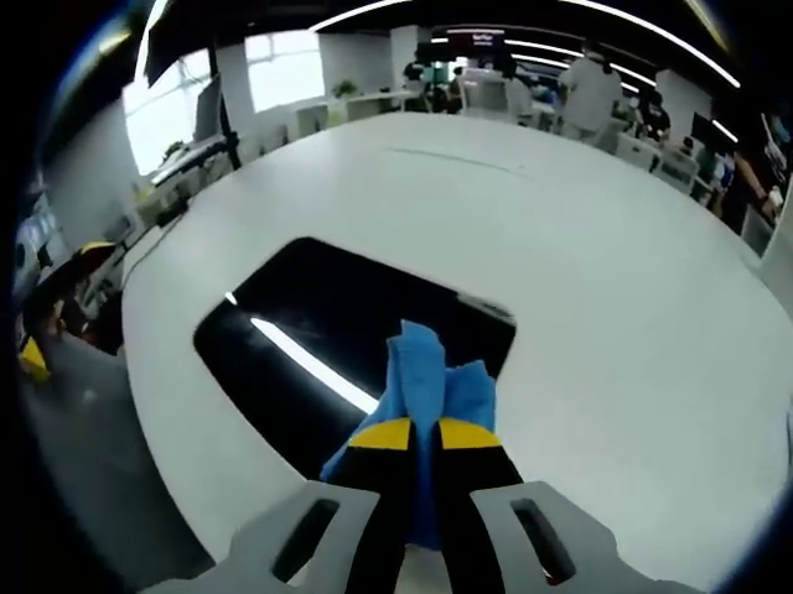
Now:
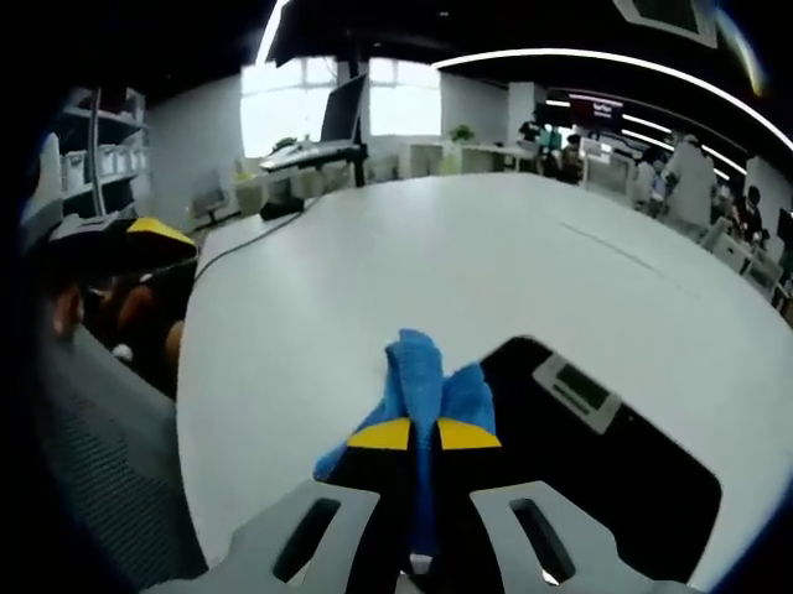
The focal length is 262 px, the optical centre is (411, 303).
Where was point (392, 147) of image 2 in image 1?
[278, 118]
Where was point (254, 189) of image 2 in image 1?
[155, 204]
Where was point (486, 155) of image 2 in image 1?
[372, 103]
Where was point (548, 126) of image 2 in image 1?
[436, 63]
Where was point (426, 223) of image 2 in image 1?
[270, 185]
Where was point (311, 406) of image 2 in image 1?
[187, 316]
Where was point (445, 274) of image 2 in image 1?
[269, 217]
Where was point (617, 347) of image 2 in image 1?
[389, 223]
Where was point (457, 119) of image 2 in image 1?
[339, 75]
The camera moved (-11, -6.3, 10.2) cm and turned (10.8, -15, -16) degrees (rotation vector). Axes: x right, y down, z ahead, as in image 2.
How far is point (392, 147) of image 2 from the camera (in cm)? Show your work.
In image 1: (278, 118)
Lens distortion: too large to triangulate
Depth: about 443.2 cm
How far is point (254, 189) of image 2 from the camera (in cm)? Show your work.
In image 1: (155, 204)
Lens distortion: too large to triangulate
Depth: about 172.5 cm
